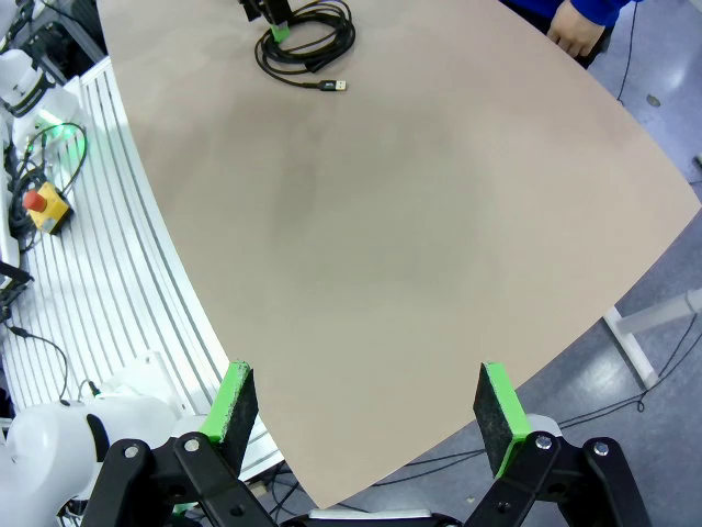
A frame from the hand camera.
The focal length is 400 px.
The distance from the camera to the surface at (627, 479) is 7.1 centimeters.
The depth of the surface at (648, 388) is 107.5 centimeters.
The distance from the camera to the surface at (602, 365) is 113.6 centimeters.
